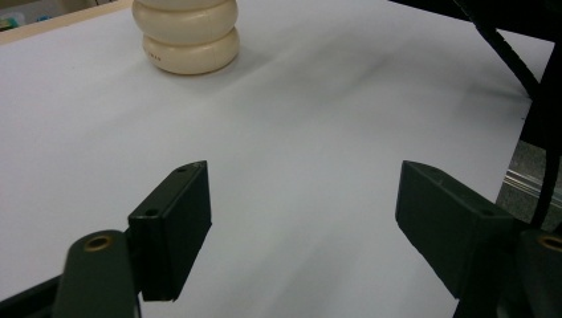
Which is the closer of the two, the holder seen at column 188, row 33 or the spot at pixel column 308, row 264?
spot at pixel column 308, row 264
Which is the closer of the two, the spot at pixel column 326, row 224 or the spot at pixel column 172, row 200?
spot at pixel column 172, row 200
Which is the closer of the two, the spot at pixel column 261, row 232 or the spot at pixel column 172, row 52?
spot at pixel column 261, row 232
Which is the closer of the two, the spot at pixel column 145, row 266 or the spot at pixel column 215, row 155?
spot at pixel column 145, row 266
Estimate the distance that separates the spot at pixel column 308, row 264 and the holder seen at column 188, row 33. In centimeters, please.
22.9
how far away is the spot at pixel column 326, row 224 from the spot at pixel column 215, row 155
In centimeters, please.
10.4
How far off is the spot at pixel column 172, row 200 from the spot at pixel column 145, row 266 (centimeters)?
1.7
